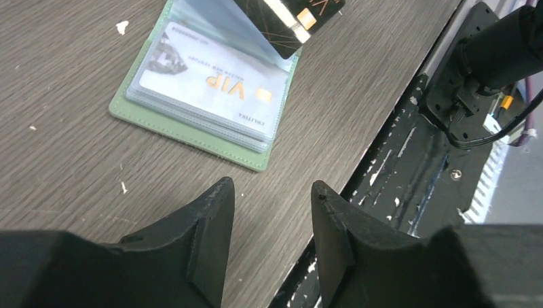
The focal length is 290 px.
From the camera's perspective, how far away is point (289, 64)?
22.6cm

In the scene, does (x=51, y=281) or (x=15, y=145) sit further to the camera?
(x=15, y=145)

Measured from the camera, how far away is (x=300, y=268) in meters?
0.199

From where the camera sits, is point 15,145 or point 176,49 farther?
point 176,49

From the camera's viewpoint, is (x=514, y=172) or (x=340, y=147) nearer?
(x=340, y=147)

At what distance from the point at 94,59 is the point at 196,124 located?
0.075 m

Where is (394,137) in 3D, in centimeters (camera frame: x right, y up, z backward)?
(10.9, 1.4, -25.5)

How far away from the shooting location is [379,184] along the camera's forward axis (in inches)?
9.36

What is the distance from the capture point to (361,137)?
0.243 metres

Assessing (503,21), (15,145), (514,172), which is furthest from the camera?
(514,172)

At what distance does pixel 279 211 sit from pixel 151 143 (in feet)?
0.311

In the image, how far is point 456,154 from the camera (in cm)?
27.5

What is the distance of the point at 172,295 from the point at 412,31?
1.084 feet

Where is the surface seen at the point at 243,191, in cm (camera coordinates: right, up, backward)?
(-1.9, -2.5, -19.7)

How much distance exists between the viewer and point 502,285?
30 millimetres

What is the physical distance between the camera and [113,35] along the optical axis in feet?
0.623

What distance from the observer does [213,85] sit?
19.2 centimetres

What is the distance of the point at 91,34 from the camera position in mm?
185

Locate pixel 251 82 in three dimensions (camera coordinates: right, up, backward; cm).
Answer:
(-1.4, 4.9, -20.3)

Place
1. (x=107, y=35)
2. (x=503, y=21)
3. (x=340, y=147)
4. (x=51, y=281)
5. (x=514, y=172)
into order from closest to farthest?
(x=51, y=281) < (x=107, y=35) < (x=340, y=147) < (x=503, y=21) < (x=514, y=172)

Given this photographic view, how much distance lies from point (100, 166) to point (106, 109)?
0.035m

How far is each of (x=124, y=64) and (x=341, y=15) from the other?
0.191m

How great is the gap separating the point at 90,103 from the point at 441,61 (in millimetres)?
321
